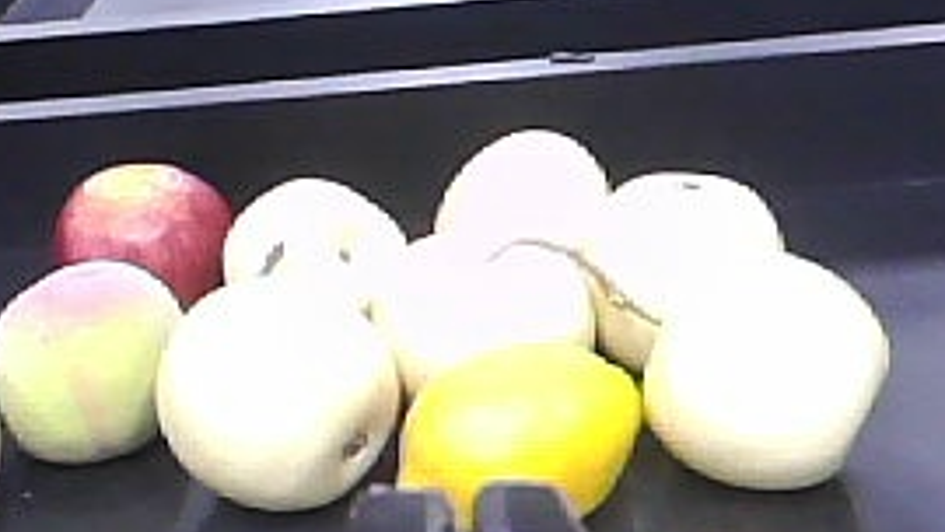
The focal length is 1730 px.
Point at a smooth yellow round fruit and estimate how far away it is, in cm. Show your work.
Location: (530, 411)
Edge pixels: (399, 448), (639, 419)
Size in the image = sqrt((639 - 399)**2 + (448 - 419)**2) = 242 px
True size ~ 8.3 cm
Distance = focal length * true size / size in the image = 1730 * 8.3 / 242 = 59.3 cm
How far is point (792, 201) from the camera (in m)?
0.824
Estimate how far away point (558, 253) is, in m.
0.657
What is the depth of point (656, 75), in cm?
81.2
